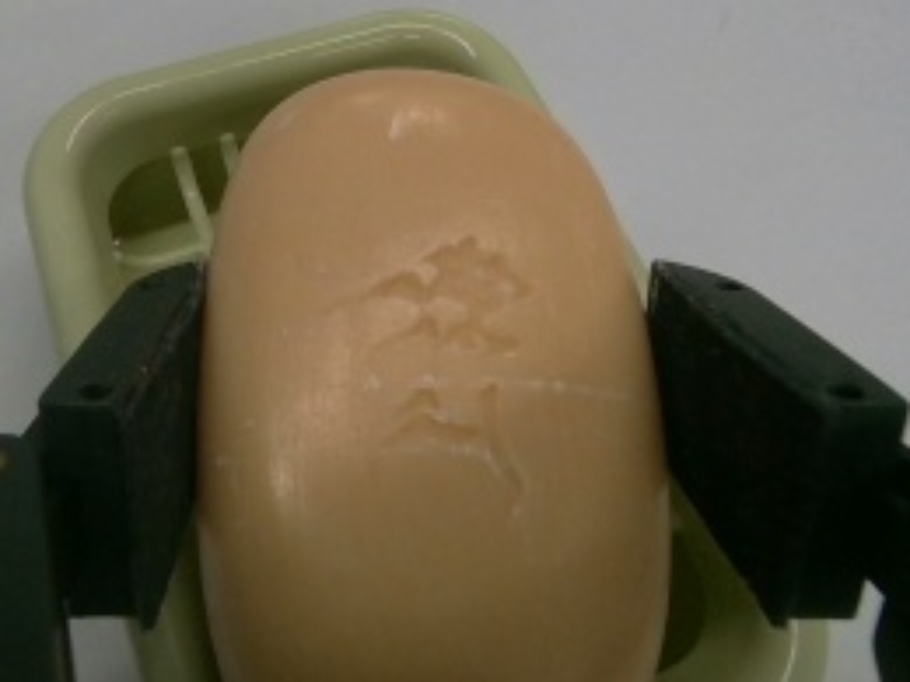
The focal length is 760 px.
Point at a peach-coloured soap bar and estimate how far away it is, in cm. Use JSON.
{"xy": [435, 505], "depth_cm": 7.5}
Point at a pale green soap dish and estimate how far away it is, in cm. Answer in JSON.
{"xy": [134, 145], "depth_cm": 12.6}
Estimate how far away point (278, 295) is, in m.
0.084
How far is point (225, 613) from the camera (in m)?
0.078
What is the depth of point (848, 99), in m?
0.174
